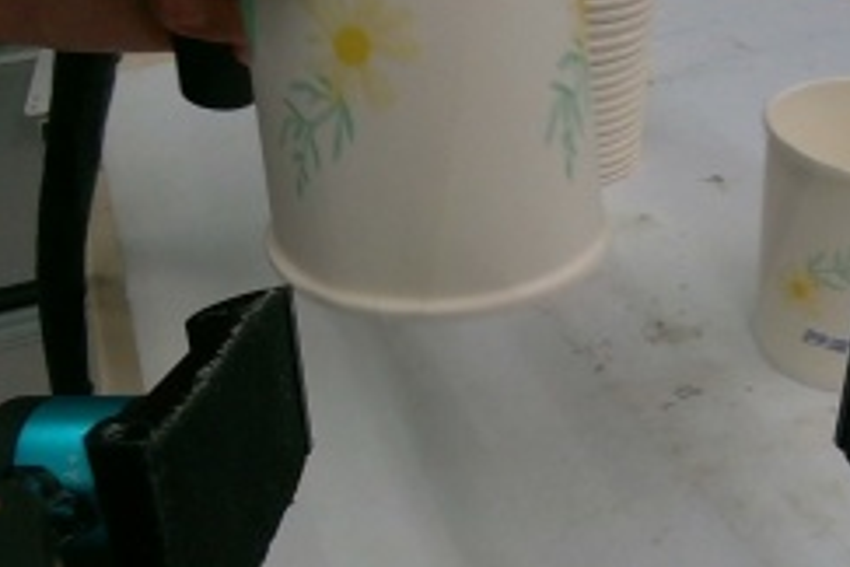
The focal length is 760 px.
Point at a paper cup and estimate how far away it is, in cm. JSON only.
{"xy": [418, 50], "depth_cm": 11.7}
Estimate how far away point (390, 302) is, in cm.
13.7
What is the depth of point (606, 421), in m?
0.243
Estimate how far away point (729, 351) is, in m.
0.266
